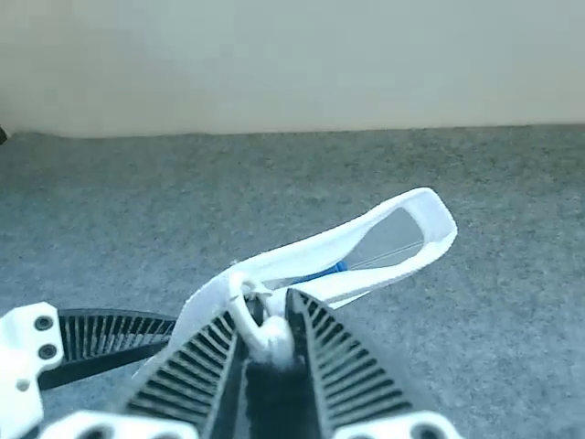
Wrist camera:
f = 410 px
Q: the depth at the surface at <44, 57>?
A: I'd say 25.1 inches.
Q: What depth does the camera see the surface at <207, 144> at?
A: Somewhere near 26.7 inches.
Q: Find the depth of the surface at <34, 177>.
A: It's 26.9 inches away.
